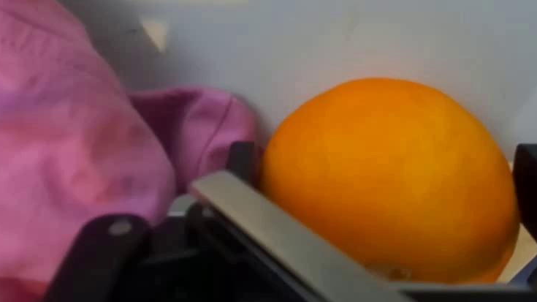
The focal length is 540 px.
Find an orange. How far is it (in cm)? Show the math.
Position in the image: (394, 175)
Opposite edges: (299, 106), (511, 256)
Size in the image = sqrt((511 - 299)**2 + (256 - 106)**2) = 260 px
True size ~ 7.0 cm
Distance = focal length * true size / size in the image = 540 * 7.0 / 260 = 14.5 cm
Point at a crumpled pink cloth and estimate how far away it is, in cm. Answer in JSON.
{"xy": [5, 118], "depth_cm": 12.8}
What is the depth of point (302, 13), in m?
0.155
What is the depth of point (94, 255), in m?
0.097
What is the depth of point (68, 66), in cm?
13.2
